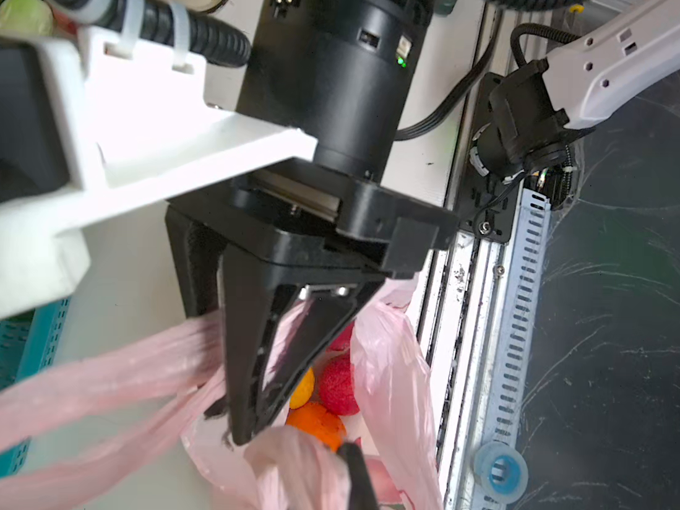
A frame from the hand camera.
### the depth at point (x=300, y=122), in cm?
It's roughly 12.1cm from the lens.

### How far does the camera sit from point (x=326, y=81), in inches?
About 4.6in.

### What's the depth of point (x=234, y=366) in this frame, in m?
Somewhere near 0.140m.

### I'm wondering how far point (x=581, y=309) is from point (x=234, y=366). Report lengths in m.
The distance is about 0.481m.

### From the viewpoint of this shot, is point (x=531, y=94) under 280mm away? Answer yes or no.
no

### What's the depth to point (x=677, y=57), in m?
About 0.291m from the camera.

